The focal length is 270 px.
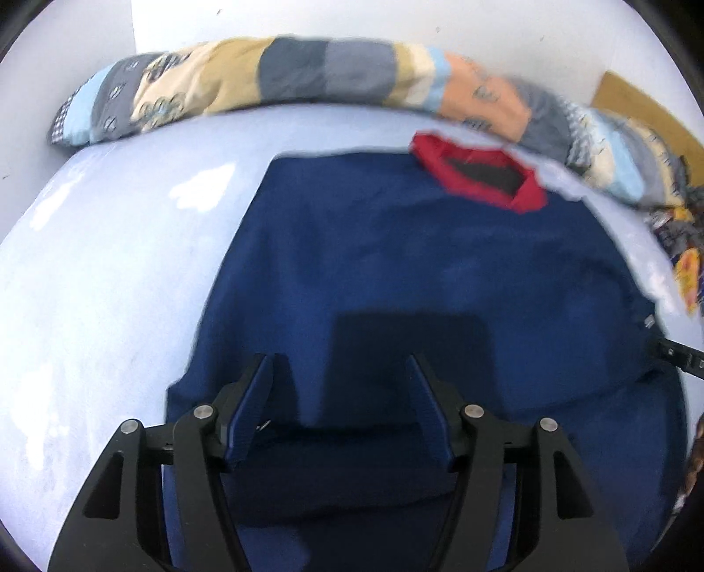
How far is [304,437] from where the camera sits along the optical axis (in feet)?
0.382

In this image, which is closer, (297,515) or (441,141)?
(297,515)

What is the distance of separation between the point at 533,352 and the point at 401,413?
0.310ft

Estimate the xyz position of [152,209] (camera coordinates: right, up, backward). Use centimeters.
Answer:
(-19.5, 8.1, -22.6)

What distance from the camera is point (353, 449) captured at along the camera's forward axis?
113 mm

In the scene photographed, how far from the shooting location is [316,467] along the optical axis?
10.7cm

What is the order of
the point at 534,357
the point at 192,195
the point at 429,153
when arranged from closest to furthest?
the point at 534,357 → the point at 192,195 → the point at 429,153

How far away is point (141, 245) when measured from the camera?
19.7 cm

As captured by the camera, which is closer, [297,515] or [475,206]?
[297,515]

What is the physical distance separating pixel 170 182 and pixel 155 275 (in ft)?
0.478

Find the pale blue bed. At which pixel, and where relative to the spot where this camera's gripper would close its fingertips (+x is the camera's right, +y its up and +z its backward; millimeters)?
[110, 273], offset (-202, 47, -47)

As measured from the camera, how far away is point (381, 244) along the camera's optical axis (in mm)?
180

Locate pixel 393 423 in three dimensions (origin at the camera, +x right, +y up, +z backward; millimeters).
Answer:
(27, -66, -118)

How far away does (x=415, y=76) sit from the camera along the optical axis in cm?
33.7

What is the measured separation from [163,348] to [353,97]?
0.460 meters

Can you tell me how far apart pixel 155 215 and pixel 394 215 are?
22.7 cm

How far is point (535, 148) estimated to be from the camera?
1.235ft

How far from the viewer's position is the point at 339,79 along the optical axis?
1.154 feet
